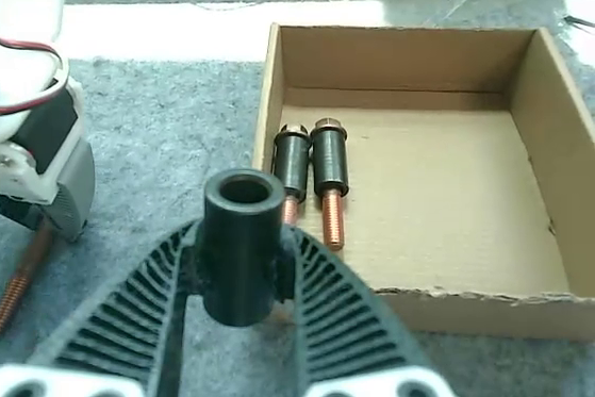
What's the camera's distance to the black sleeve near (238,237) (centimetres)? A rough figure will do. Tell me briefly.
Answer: About 10 centimeters from the camera.
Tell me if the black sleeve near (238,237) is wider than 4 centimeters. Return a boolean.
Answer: false
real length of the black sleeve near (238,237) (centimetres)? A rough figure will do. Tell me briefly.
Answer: 4 centimeters.
